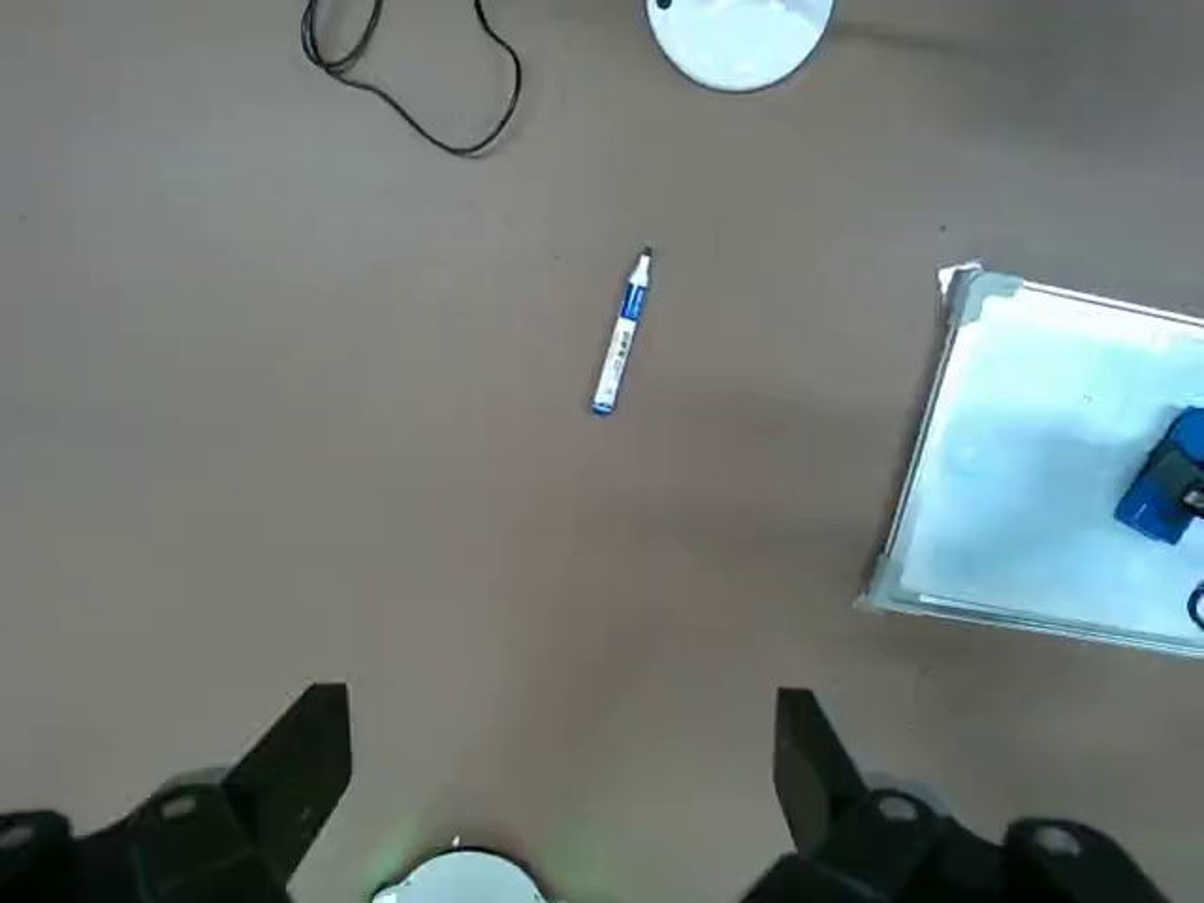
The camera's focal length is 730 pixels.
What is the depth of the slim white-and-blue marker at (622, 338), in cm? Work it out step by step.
Actual size ≈ 13.7 cm
Opposite edges: (600, 415), (648, 249)
Apparent size = √((648 - 600)² + (415 - 249)²) = 173 px
Depth = focal length · actual size / apparent size = 730 · 13.7 / 173 = 57.8 cm
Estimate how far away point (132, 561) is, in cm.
61.9
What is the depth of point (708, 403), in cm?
60.9
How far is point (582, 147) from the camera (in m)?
0.56
